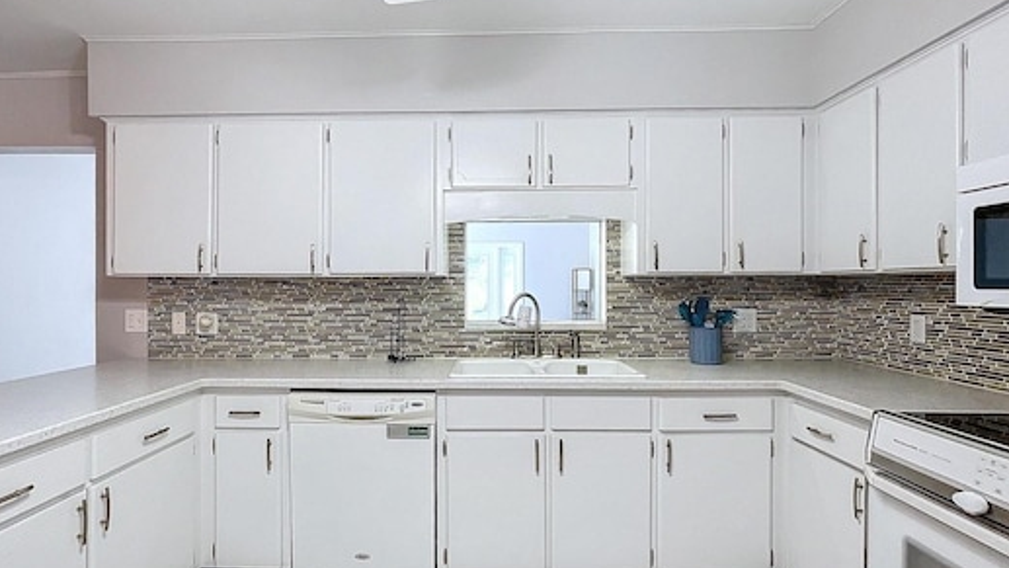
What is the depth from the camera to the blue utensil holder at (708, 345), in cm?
275.6
